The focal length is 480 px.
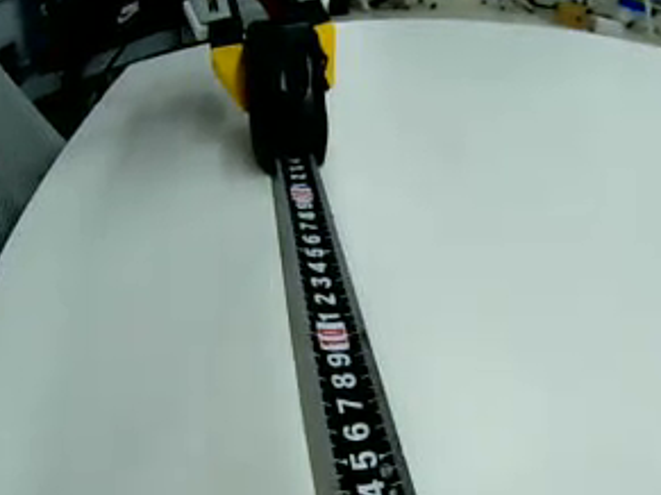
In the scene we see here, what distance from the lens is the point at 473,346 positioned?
17.1 cm

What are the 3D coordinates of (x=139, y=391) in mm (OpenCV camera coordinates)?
(-75, 51, 170)

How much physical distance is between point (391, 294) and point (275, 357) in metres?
0.056

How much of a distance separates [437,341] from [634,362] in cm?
8.1

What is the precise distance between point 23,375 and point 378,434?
161mm

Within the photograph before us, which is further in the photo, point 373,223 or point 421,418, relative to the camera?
point 373,223

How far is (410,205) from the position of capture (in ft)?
0.837

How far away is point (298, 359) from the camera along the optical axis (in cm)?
17.9

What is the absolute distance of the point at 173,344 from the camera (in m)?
0.186

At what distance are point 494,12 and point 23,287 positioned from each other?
4.184m

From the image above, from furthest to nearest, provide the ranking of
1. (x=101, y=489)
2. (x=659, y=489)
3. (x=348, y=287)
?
1. (x=348, y=287)
2. (x=101, y=489)
3. (x=659, y=489)

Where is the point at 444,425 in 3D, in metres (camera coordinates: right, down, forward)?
(0.037, 0.059, 0.148)

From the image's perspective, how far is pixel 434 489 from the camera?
131 millimetres

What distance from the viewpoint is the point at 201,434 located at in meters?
0.154

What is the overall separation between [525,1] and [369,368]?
4865 millimetres

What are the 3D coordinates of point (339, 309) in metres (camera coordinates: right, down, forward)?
(0.004, 0.025, 0.190)

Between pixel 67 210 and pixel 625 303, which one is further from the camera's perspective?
pixel 67 210

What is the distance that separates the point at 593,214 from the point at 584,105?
0.194 m

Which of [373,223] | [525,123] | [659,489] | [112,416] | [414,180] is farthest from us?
[525,123]

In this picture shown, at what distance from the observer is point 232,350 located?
0.181 m

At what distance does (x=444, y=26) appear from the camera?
61.2cm

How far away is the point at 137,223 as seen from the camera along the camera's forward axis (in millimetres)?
270

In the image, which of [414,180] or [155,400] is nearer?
[155,400]
